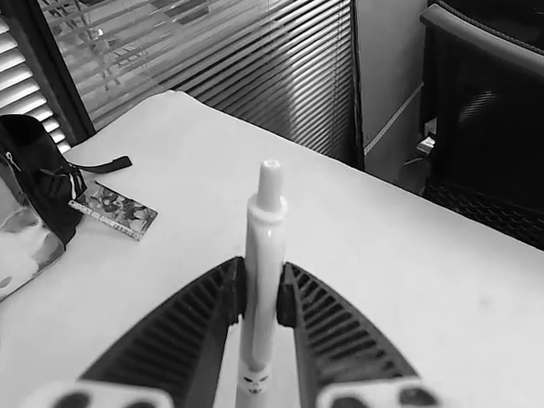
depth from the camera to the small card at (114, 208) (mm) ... 543
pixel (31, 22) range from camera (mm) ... 577
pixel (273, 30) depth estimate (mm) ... 1003
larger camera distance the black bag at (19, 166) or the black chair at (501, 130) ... black chair
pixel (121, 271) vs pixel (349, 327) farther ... pixel (121, 271)
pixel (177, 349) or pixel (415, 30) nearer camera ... pixel (177, 349)
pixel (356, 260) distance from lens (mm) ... 488
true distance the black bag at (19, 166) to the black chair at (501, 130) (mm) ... 588
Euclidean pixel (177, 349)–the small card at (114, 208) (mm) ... 486
